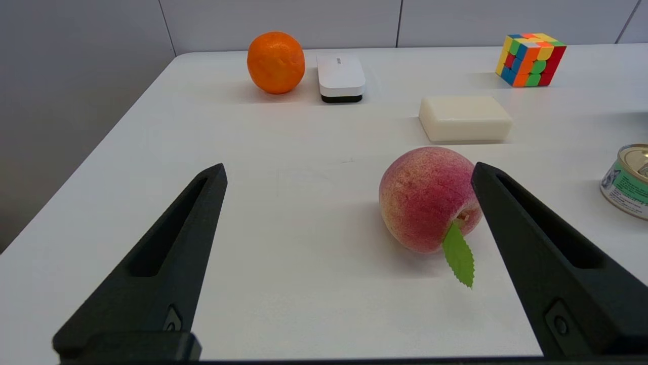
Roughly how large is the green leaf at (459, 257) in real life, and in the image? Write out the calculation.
True size ≈ 3.5 cm
Opposite edges: (447, 233), (472, 283)
Size in pixels = sqrt((472 - 447)^2 + (283 - 233)^2) = 56 px
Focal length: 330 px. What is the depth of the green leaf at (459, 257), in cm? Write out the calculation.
Depth = focal length * true size / size in pixels = 330 * 3.5 / 56 = 20.6 cm
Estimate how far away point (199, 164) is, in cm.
33.4
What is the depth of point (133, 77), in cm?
61.8
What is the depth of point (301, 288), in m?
0.225
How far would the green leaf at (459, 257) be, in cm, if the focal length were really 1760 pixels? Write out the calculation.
Depth = focal length * true size / size in pixels = 1760 * 3.5 / 56 = 110.0 cm
